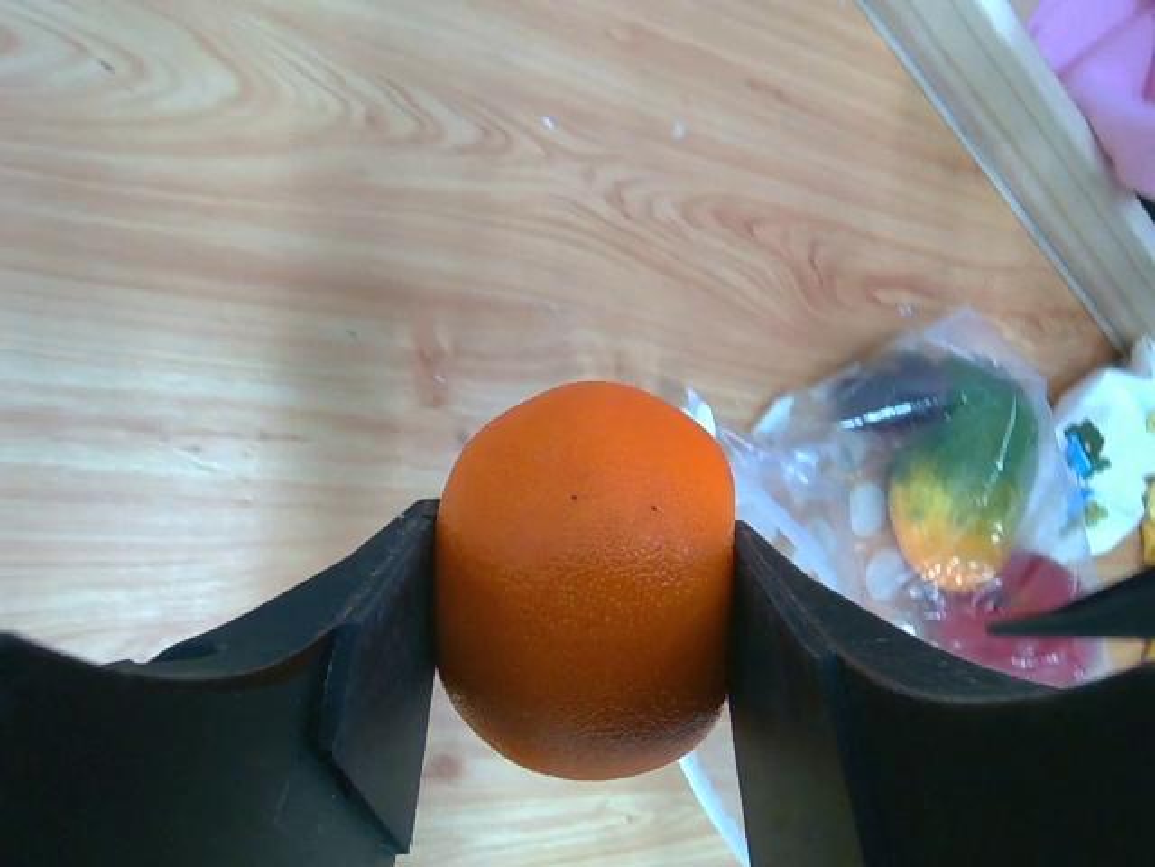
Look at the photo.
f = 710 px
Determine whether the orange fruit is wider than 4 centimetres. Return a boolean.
True
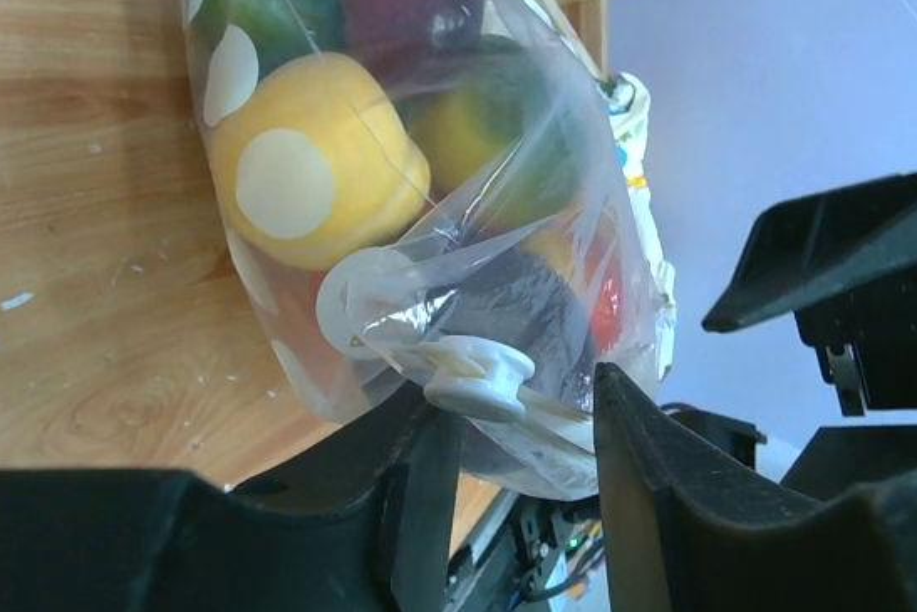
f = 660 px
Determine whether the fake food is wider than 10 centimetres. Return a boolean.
False
